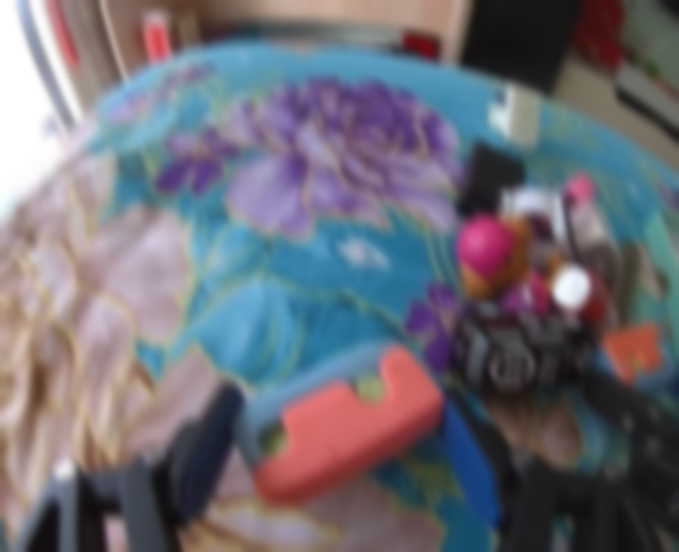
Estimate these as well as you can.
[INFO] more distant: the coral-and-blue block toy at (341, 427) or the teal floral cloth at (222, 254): the teal floral cloth
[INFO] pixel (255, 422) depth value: 10 cm
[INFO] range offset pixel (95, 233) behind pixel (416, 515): 7 cm
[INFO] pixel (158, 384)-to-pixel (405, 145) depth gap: 11 cm
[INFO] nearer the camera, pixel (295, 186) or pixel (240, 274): pixel (240, 274)
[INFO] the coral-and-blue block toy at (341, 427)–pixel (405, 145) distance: 21 cm
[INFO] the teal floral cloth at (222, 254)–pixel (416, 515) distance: 16 cm
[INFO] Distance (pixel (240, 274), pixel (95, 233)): 12 cm
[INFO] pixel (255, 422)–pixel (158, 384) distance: 7 cm
